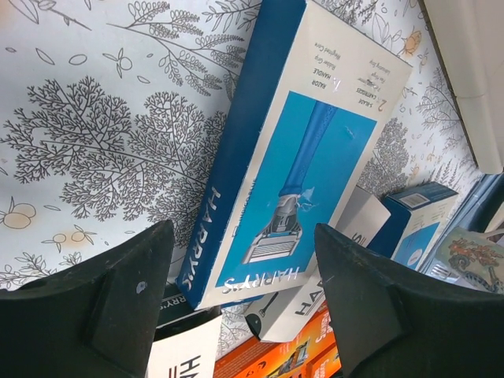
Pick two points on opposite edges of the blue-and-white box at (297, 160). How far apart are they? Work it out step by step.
Real size ≈ 18.6 cm
Edges: (256, 295), (341, 21)
Size in the image = √((341 − 256)² + (295 − 21)²) = 287 px
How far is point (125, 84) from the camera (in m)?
0.148
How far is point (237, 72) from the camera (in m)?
0.177
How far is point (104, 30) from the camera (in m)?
0.133
